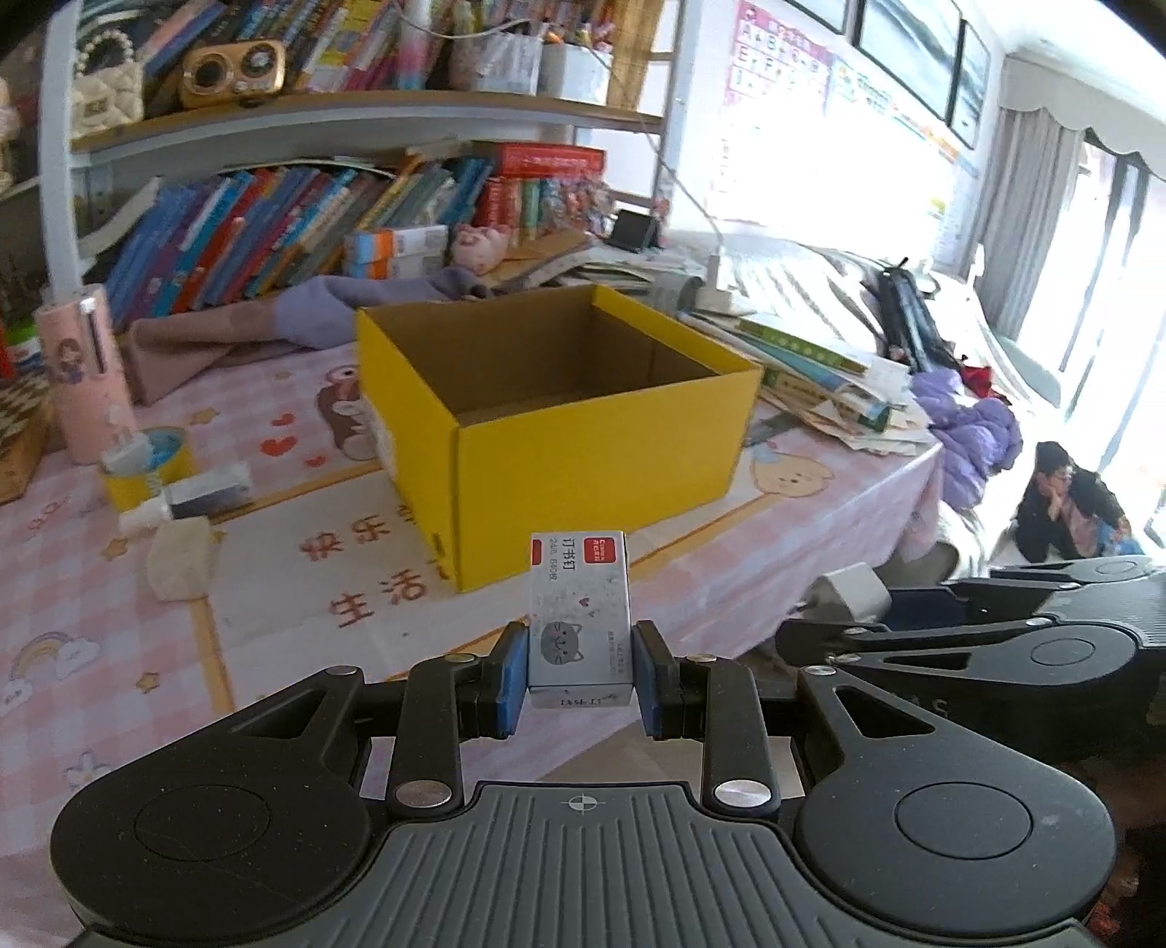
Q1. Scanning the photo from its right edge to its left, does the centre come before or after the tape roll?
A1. before

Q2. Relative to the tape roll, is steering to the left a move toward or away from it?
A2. toward

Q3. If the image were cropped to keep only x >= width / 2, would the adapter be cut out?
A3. no

